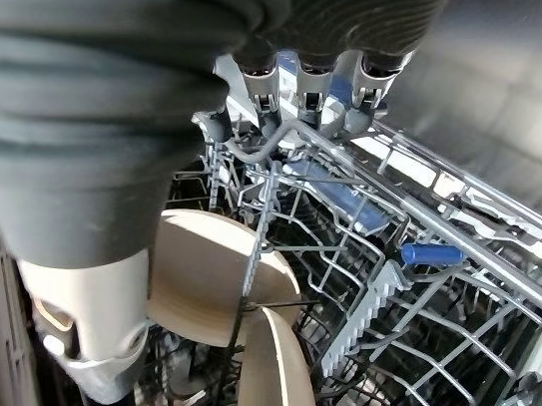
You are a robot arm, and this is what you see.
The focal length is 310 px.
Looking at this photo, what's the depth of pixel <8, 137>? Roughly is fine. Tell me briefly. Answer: Maybe 53 millimeters.
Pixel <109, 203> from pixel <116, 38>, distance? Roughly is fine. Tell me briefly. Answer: About 32 millimeters apart.
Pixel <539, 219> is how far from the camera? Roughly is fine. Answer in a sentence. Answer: That's 198 millimeters.
